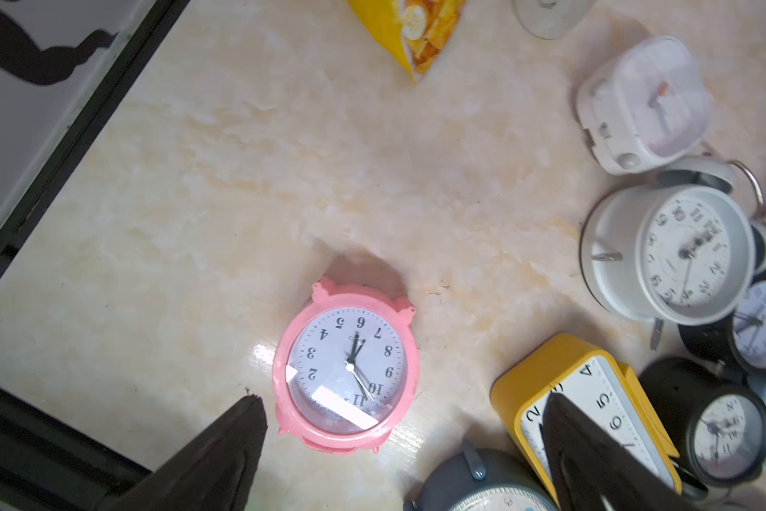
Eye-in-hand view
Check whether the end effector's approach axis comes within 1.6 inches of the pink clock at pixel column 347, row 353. no
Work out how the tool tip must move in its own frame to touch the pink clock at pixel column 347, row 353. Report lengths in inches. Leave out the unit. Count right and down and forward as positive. [-1.5, 2.8, 3.8]
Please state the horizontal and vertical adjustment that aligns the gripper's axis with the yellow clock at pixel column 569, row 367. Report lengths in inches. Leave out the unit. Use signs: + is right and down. [5.2, 3.5]
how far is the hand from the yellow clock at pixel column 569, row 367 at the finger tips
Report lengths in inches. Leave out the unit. 7.3
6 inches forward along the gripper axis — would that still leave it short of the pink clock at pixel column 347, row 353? no
